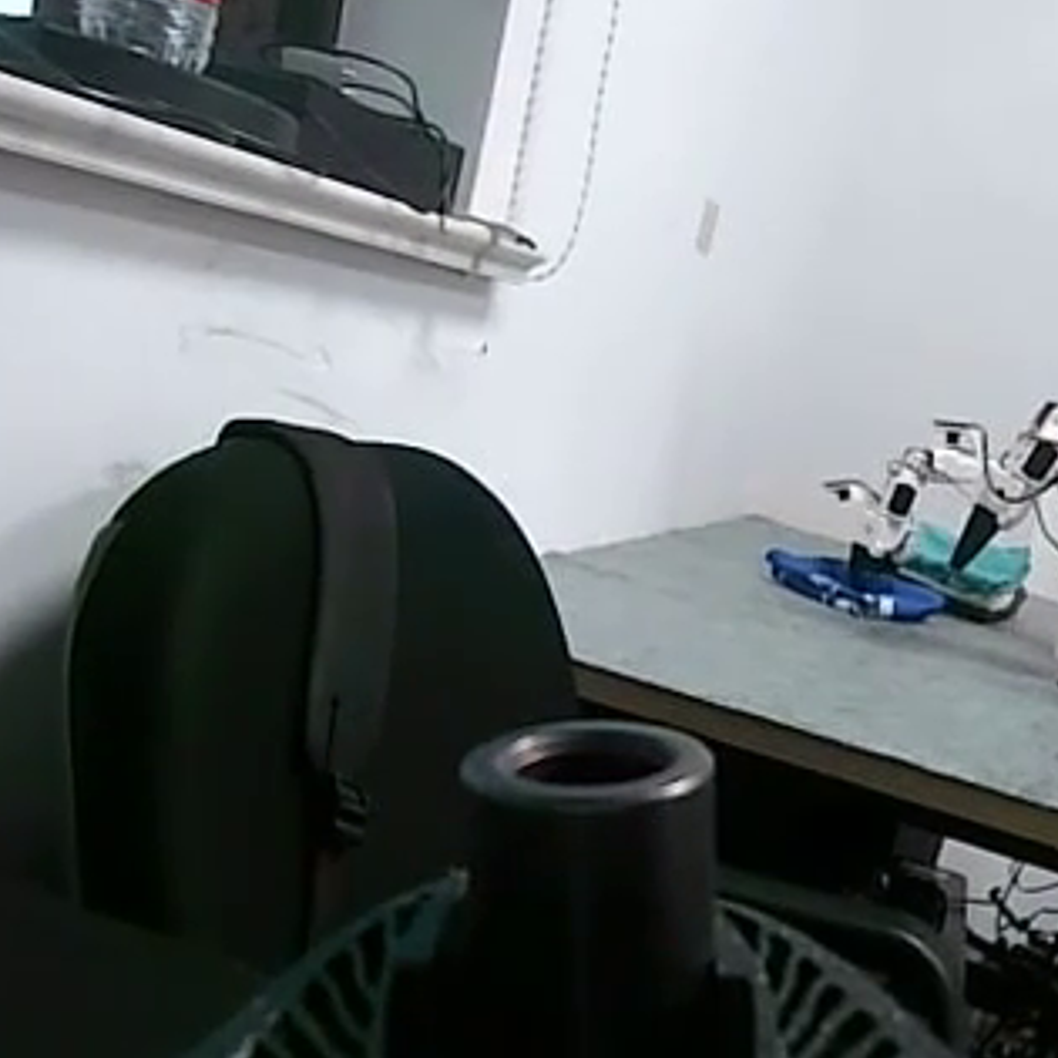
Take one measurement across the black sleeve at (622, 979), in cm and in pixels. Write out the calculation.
Physical span ≈ 2.0 cm
Endpoints: (458, 979), (713, 979)
Span in pixels = 713 - 458 = 255 px
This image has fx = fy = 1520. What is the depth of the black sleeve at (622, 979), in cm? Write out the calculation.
Depth = focal length × physical span / span in pixels = 1520 × 2.0 / 255 = 11.9 cm
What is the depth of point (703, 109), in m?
1.362
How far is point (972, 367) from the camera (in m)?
2.015
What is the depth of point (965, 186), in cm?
195.3
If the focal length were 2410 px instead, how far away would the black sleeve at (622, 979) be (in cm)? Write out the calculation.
Depth = focal length × physical span / span in pixels = 2410 × 2.0 / 255 = 18.9 cm
